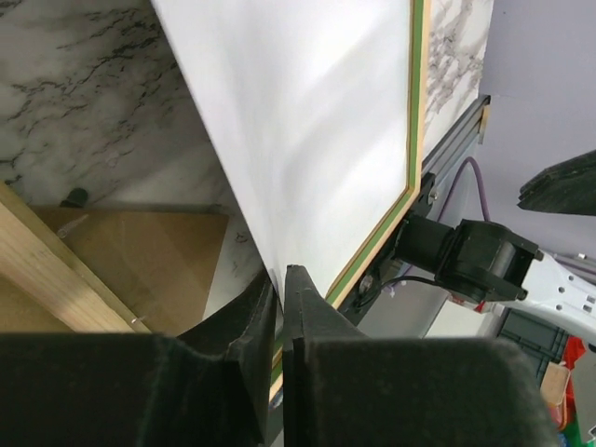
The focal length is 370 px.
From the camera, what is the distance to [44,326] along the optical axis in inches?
6.11

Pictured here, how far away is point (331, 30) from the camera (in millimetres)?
232

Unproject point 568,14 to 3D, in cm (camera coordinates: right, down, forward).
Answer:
(34.2, -27.3, 46.2)

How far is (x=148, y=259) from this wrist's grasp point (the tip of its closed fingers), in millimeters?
82

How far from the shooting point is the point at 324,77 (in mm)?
241

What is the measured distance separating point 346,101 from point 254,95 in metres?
0.103

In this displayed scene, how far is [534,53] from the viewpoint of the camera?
1.679ft

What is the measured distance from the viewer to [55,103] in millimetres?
134

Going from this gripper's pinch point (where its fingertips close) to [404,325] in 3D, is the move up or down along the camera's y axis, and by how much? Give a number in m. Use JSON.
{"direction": "down", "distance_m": 0.171}

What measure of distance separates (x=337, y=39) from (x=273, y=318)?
21.2 centimetres

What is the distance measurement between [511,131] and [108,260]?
2.136ft

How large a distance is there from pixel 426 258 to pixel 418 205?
0.090m

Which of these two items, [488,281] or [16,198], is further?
[488,281]

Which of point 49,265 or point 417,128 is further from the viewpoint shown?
point 417,128

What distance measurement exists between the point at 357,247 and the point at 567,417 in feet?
8.020

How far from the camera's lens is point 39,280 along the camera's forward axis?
0.127m

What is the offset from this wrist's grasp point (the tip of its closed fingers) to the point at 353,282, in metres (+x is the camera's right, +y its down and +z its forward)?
(0.059, 0.036, 0.216)

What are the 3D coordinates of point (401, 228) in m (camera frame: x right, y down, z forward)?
(0.125, 0.001, 0.451)

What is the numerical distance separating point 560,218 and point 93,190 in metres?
0.750

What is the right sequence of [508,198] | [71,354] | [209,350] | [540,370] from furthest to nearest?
[540,370], [508,198], [209,350], [71,354]

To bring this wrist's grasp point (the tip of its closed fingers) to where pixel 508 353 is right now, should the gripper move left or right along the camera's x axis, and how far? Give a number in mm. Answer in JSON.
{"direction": "right", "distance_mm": 27}

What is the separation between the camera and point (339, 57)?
247 mm

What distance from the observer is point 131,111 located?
6.17 inches

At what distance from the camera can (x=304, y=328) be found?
83 mm

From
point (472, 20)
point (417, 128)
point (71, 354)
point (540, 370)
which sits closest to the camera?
point (71, 354)

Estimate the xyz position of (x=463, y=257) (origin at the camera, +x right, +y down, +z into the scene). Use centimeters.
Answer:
(17.8, 3.2, 39.7)
